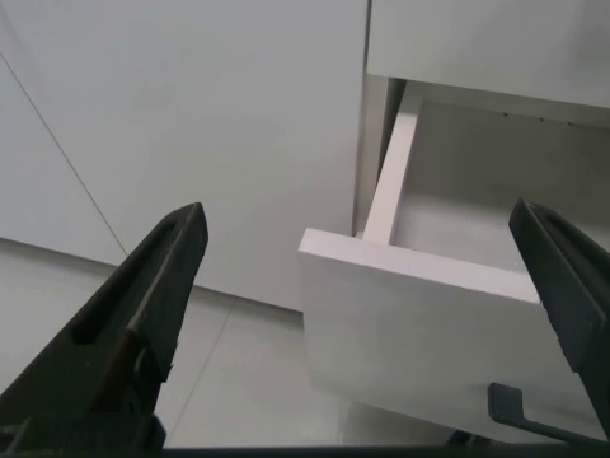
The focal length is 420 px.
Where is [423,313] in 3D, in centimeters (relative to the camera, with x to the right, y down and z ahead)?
(6.7, 4.7, 22.8)

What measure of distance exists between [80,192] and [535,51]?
524 mm

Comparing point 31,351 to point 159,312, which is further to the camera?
point 31,351

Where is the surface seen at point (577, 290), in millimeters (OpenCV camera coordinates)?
(62, 14, 89)

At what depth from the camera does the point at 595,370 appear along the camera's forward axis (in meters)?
0.084

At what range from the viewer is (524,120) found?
528mm

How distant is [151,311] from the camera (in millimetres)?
89

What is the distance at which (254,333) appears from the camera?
654 mm

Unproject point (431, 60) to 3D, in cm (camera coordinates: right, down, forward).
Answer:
(9.1, -12.2, 29.3)

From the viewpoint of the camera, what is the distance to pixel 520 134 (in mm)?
512

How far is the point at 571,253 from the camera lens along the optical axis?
9.7cm

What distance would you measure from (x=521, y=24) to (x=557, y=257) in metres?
0.223

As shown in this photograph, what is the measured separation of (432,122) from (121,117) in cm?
36.7

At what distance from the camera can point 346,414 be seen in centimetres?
57.4

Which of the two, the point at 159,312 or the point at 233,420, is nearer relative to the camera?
the point at 159,312

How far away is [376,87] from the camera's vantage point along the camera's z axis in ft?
1.069

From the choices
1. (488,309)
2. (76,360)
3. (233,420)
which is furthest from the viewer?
(233,420)

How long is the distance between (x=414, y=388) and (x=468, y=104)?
0.396m

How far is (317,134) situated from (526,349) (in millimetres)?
241

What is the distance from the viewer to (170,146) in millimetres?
435

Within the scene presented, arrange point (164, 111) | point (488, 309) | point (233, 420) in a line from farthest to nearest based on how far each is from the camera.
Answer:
1. point (233, 420)
2. point (164, 111)
3. point (488, 309)

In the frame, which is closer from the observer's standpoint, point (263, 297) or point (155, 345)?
point (155, 345)

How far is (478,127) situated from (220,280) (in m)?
0.410
